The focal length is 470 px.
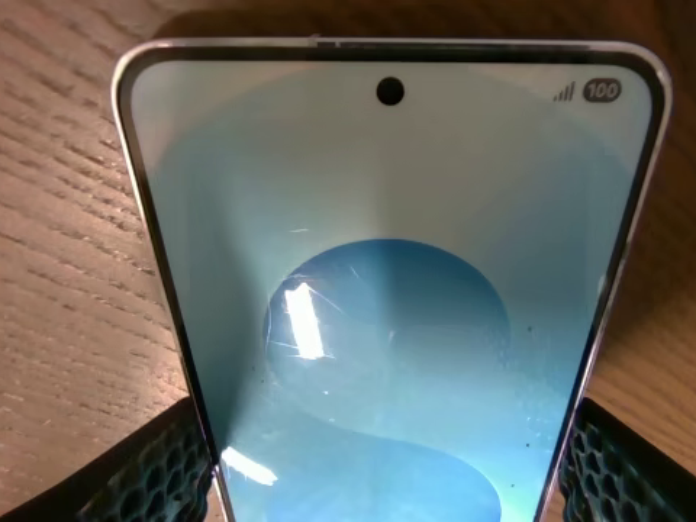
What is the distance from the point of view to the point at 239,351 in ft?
0.27

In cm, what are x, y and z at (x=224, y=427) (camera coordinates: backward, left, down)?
(-9.1, 2.3, 3.2)

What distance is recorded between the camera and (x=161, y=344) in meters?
0.09

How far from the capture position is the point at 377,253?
70 millimetres

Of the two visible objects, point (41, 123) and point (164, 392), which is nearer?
point (41, 123)

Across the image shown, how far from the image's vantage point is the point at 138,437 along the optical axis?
77mm

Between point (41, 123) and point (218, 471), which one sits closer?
point (41, 123)

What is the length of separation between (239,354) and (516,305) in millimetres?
47

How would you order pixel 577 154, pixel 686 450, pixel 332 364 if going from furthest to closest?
pixel 686 450 → pixel 332 364 → pixel 577 154

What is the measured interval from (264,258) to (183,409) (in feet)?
0.12

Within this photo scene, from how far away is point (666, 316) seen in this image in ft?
0.30

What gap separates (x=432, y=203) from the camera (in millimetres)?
66

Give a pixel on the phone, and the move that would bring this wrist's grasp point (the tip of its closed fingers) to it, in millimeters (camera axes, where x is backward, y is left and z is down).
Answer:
(390, 290), offset (22, -1, -29)

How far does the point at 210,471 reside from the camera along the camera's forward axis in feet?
0.33

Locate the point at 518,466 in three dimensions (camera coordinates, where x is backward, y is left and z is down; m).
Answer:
(-0.091, -0.034, 0.041)

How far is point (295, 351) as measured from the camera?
0.265 feet
